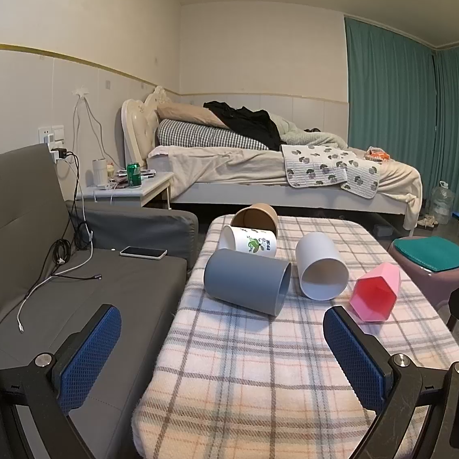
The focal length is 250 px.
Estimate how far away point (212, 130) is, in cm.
165.3
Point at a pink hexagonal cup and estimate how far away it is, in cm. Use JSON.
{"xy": [375, 291], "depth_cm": 26.9}
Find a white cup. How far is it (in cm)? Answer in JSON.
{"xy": [242, 239], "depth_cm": 38.5}
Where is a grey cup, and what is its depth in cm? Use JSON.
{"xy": [254, 282], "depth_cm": 28.8}
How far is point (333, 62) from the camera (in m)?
2.299
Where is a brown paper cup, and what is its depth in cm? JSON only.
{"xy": [258, 216], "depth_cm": 44.9}
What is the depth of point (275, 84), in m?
2.511
